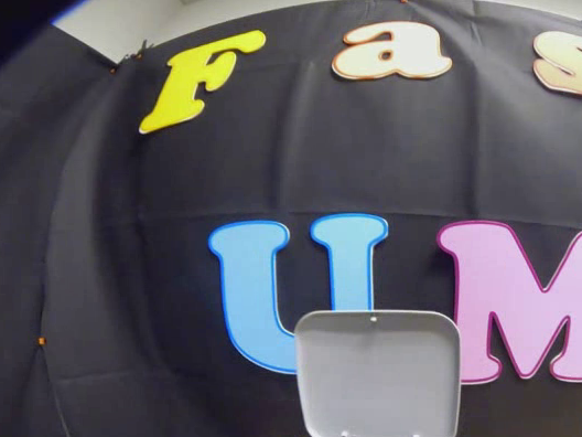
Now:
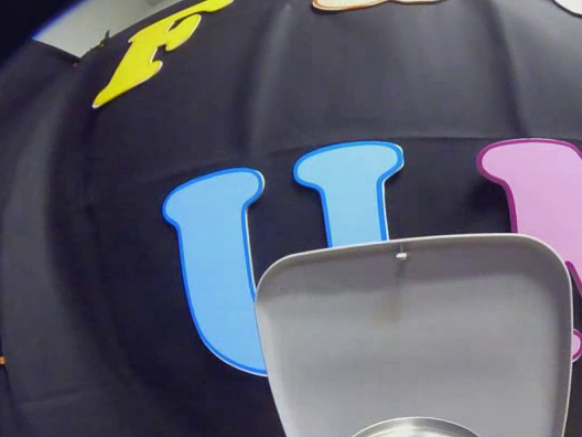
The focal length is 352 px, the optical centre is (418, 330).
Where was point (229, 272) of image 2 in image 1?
[260, 299]
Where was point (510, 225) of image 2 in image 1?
[454, 286]
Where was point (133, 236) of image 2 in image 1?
[180, 257]
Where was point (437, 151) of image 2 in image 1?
[411, 225]
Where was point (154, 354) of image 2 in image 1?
[187, 348]
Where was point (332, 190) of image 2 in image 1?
[337, 248]
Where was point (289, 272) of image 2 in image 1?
[310, 320]
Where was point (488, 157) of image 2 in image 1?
[445, 234]
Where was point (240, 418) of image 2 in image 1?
[253, 403]
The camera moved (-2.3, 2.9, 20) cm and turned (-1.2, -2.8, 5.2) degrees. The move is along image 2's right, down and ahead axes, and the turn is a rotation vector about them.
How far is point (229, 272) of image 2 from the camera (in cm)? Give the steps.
Same point in image 1: (260, 299)
Lens distortion: too large to triangulate
Depth ≈ 39.8 cm
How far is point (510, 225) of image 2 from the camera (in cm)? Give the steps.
Same point in image 1: (454, 286)
Lens distortion: too large to triangulate
Depth ≈ 37.2 cm
